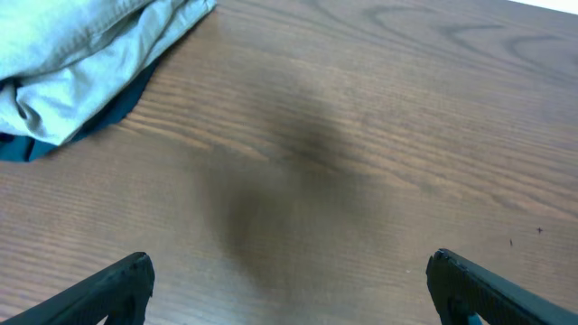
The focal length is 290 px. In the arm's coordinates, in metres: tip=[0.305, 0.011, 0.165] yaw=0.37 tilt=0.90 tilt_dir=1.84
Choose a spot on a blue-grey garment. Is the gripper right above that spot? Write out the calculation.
Blue-grey garment: at (23, 148)
Going straight down, the gripper lands at: (264, 288)
Gap right in the image ≈ -0.213 m
Gap up in the image ≈ 0.106 m
Image right, in the arm's axes = (cos(yaw), sin(yaw)) = (cos(0.37), sin(0.37)) = (0.932, 0.362)
Image up, in the arm's axes = (-sin(yaw), cos(yaw)) = (-0.362, 0.932)
Move = gap right · image right + gap up · image up = -0.213 · (0.932, 0.362) + 0.106 · (-0.362, 0.932) = (-0.237, 0.022) m
Goal = tip + move = (0.305, 0.011) + (-0.237, 0.022) = (0.068, 0.033) m
Length of the move = √((-0.237)² + 0.022²) = 0.238 m
Lined up (within 0.02 m)? 0.238 ≥ 0.02, so no
